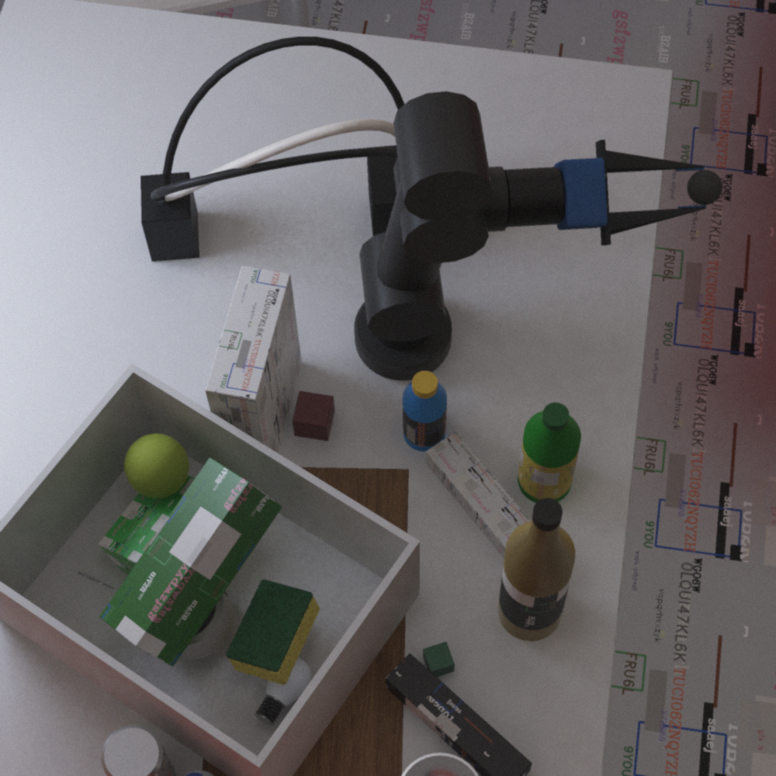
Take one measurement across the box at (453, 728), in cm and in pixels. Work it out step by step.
Real span ~ 4.6 cm
Endpoints: (443, 740), (471, 709)
Apparent span = sqrt((471 - 443)**2 + (740 - 709)**2) = 42 px
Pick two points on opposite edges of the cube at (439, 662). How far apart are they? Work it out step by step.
Real span ~ 3.5 cm
Endpoints: (434, 646), (443, 674)
Apparent span = sqrt((443 - 434)**2 + (674 - 646)**2) = 29 px
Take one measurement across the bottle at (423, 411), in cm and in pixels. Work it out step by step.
Real span ~ 5.2 cm
Endpoints: (403, 411), (446, 411)
Apparent span = 446 - 403 = 43 px
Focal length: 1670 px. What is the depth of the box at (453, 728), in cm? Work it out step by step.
Depth = focal length * real span / apparent span = 1670 * 4.6 / 42 = 182.9 cm
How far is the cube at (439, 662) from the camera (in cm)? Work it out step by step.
Depth = focal length * real span / apparent span = 1670 * 3.5 / 29 = 201.6 cm
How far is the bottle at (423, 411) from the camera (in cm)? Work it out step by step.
Depth = focal length * real span / apparent span = 1670 * 5.2 / 43 = 202.0 cm
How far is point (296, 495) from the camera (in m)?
1.928
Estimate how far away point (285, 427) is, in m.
2.079
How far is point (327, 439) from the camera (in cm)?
206.4
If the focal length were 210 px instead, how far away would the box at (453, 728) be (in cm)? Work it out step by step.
Depth = focal length * real span / apparent span = 210 * 4.6 / 42 = 23.0 cm
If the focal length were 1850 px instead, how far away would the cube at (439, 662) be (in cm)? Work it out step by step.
Depth = focal length * real span / apparent span = 1850 * 3.5 / 29 = 223.3 cm
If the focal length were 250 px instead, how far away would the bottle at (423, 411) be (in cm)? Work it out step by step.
Depth = focal length * real span / apparent span = 250 * 5.2 / 43 = 30.2 cm
